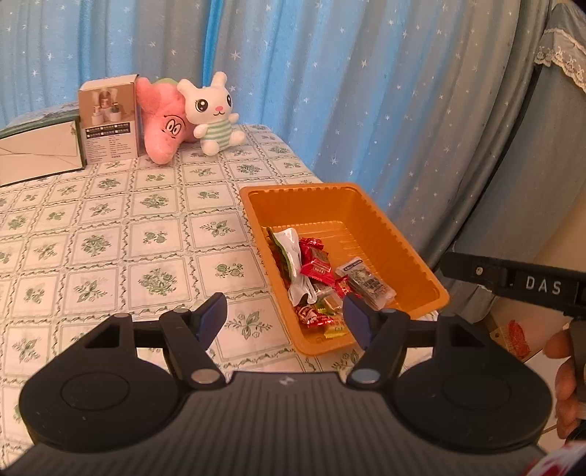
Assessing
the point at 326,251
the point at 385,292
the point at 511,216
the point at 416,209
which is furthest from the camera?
the point at 416,209

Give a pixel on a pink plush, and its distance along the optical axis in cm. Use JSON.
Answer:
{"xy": [165, 124], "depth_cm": 53.4}

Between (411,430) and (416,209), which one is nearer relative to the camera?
(411,430)

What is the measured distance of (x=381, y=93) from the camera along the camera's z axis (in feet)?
2.574

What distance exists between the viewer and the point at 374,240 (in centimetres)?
41.7

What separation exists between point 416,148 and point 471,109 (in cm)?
29.8

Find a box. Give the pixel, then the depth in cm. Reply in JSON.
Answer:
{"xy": [110, 121], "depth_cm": 46.7}

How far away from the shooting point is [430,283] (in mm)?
319

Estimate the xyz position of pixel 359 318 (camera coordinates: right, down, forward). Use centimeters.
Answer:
(3.2, 3.8, 11.3)

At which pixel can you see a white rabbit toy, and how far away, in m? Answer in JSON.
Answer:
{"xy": [212, 113], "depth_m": 0.541}

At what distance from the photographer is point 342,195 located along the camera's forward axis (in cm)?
46.6

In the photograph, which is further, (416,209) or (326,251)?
(416,209)

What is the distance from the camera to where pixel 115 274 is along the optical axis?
320 mm

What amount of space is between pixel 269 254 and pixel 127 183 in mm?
352

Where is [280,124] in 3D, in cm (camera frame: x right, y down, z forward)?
(-1.9, -35.8, 86.9)

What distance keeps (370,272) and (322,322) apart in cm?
11.4

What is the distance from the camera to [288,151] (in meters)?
0.667

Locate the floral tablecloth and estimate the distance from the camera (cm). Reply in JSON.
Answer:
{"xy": [110, 238], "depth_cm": 36.3}

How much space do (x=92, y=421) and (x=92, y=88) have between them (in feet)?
2.038

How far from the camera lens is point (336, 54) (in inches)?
28.32

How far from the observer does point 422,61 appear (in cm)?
73.9

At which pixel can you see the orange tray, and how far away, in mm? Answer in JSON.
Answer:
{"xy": [399, 238], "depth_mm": 377}
